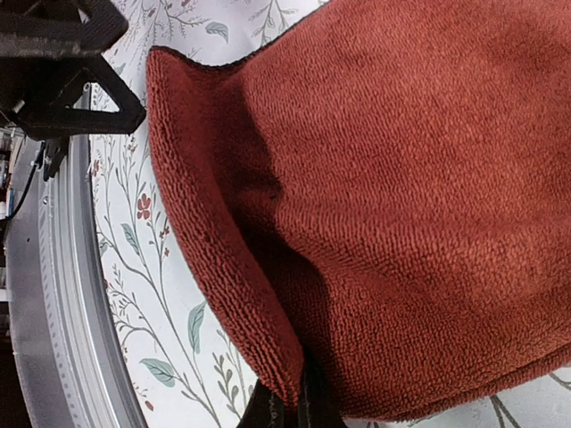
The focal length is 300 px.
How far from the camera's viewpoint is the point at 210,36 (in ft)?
0.51

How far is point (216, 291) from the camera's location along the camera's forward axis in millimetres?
85

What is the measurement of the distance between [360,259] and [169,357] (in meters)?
0.12

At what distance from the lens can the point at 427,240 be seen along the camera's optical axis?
0.07 meters

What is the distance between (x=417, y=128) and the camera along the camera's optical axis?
81 mm

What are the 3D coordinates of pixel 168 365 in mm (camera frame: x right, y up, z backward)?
(-63, -81, -138)

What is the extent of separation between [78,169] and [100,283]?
12.0 cm

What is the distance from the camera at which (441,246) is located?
69 mm

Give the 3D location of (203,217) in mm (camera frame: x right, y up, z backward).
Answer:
(-26, -2, -91)

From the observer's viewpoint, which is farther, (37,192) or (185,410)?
(37,192)

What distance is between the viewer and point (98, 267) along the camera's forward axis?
0.672ft

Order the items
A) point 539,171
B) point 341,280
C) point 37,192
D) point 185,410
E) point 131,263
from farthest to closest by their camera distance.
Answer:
point 37,192
point 131,263
point 185,410
point 341,280
point 539,171

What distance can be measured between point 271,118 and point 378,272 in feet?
0.22

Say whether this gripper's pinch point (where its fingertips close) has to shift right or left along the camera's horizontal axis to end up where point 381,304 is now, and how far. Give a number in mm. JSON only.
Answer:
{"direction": "right", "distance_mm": 25}

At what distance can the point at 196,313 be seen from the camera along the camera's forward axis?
13.0 centimetres

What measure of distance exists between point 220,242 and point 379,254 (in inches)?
1.81

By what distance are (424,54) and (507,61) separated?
0.088 ft

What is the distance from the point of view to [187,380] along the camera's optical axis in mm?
129

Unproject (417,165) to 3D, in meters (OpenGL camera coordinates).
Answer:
(0.037, 0.013, -0.080)

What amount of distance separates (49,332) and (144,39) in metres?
0.32

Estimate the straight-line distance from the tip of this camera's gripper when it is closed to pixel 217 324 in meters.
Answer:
0.04

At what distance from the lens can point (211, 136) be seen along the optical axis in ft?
0.38

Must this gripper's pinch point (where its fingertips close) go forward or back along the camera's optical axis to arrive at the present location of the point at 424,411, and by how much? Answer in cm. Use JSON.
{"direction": "back", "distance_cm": 2.3}

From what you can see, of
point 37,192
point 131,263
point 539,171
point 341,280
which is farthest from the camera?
point 37,192

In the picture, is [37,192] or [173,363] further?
[37,192]

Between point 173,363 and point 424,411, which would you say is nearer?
point 424,411

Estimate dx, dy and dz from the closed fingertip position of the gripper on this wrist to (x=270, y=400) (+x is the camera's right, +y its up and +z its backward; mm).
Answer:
(-6, 4, 26)
